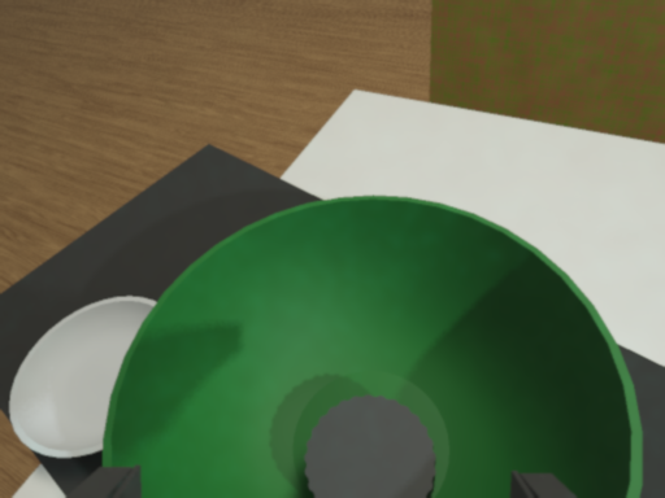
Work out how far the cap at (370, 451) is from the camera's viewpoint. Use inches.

8.0 in

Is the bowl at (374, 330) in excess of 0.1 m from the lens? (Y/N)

Y

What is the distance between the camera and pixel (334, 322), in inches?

10.3 in

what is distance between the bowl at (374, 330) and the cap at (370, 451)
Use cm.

7.2 cm

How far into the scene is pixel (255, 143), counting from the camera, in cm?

169.2 cm

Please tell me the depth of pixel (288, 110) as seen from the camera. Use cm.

179.7 cm

